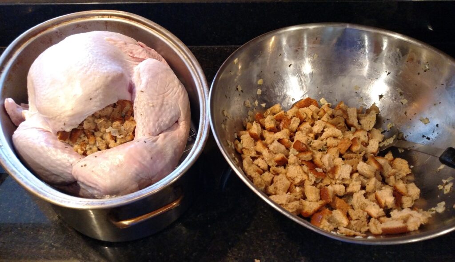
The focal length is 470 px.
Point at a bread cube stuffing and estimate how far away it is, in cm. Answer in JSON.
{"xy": [332, 168], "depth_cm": 79.6}
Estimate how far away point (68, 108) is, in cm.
72.1
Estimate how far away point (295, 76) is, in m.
0.918
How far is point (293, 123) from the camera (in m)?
0.849
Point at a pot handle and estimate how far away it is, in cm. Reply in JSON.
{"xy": [145, 216], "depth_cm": 70.9}
